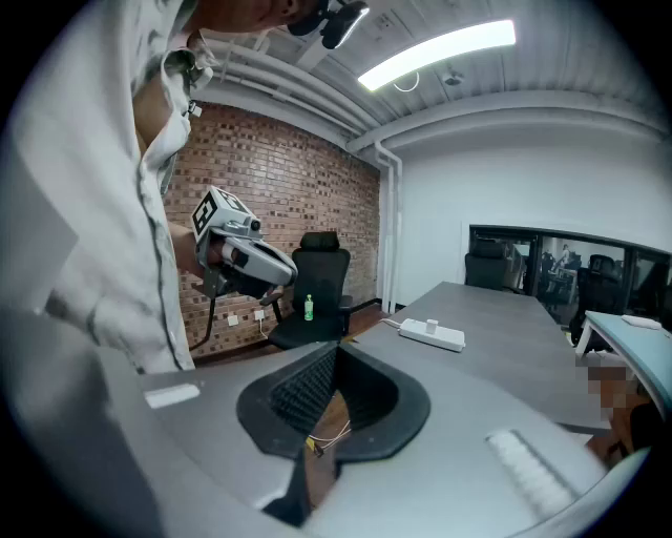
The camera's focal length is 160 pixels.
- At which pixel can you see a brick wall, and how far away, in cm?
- (263, 210), 128 cm
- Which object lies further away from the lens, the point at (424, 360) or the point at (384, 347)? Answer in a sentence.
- The point at (384, 347) is further away.
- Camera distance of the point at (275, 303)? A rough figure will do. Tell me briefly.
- Roughly 110 cm from the viewpoint.
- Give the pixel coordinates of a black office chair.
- (315, 284)
